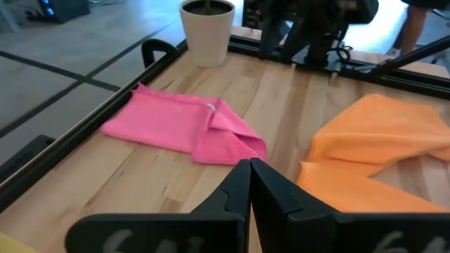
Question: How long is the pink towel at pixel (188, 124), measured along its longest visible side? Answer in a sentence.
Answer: The longest visible dimension of the pink towel at pixel (188, 124) is 292 mm.

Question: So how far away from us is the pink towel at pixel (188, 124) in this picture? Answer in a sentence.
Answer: By my estimate, the pink towel at pixel (188, 124) is 446 mm from the camera.

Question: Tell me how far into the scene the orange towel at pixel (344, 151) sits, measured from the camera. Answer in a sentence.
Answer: From the lens, the orange towel at pixel (344, 151) is about 387 mm away.

